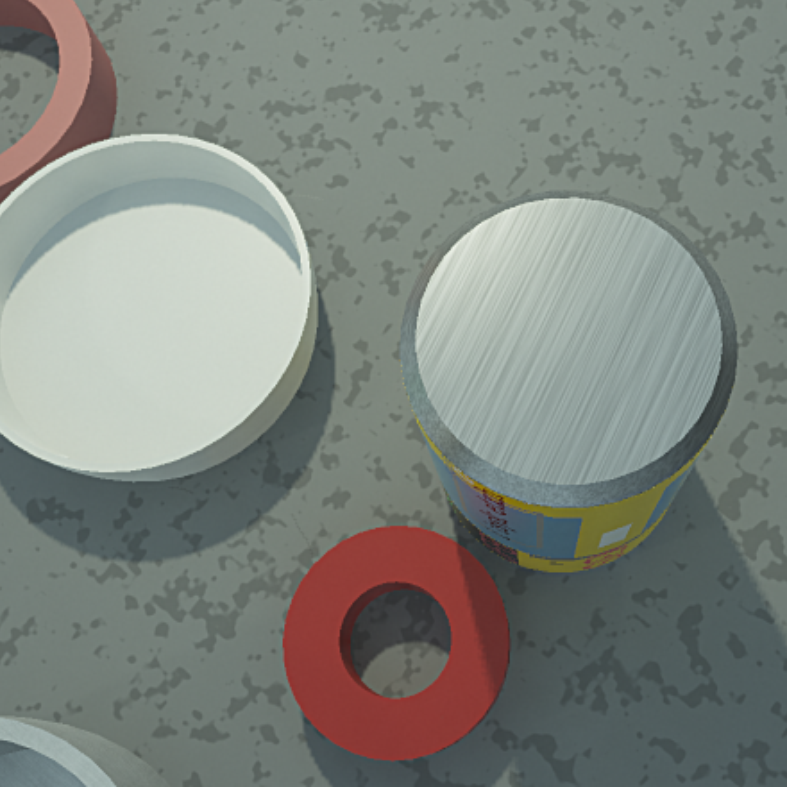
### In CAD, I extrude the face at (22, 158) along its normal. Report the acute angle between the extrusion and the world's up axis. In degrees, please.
1 degree

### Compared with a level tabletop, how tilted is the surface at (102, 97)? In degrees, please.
90 degrees

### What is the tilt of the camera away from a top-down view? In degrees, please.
18 degrees

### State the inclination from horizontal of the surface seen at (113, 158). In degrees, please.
87 degrees

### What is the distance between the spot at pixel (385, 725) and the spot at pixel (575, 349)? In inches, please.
5 in

